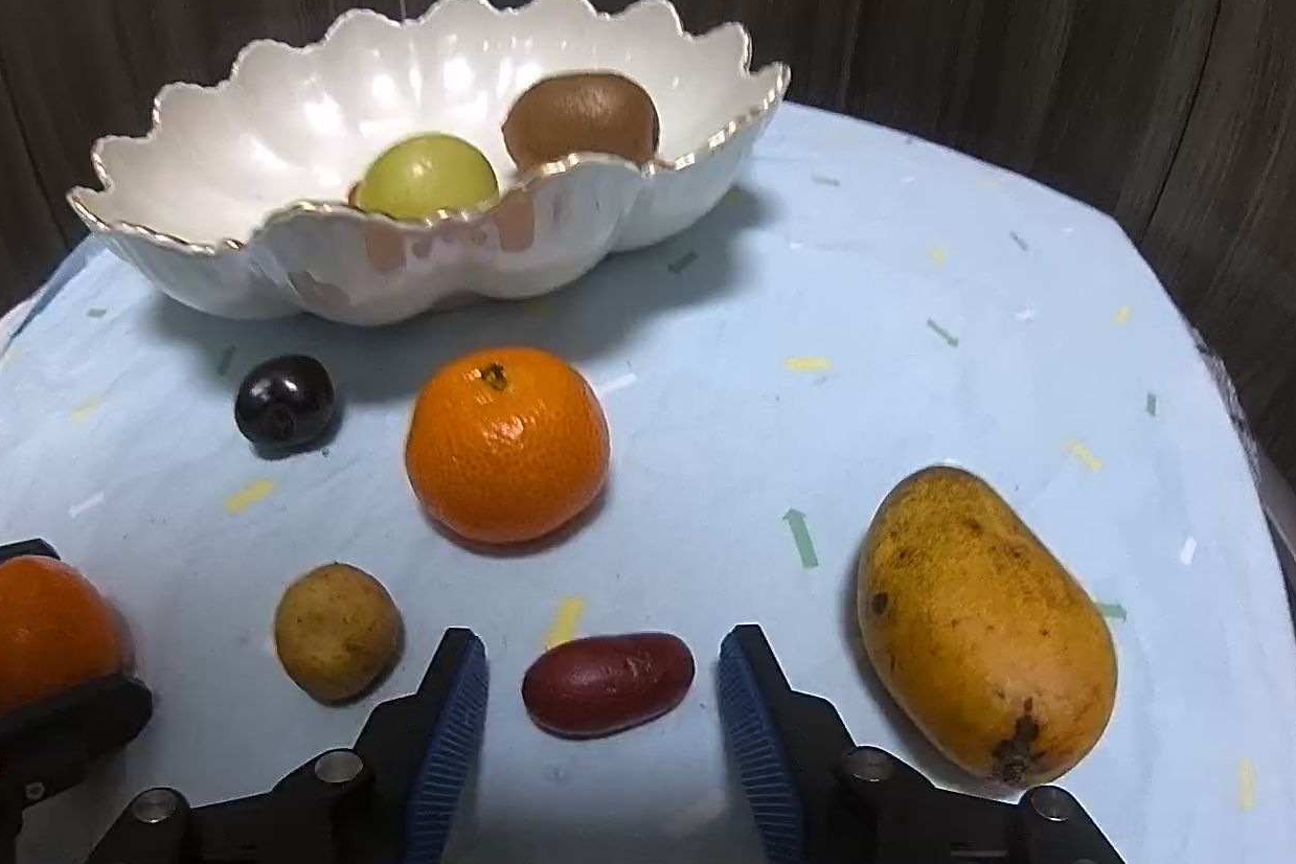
The distance between the lens and the dark plum is 16 cm.
The distance between the lens and the small brown fruit seen at [338, 630] is 11 cm.
The distance between the lens and the small red fruit seen at [608, 682] is 11 cm.
The distance between the lens and the mango is 10 cm.
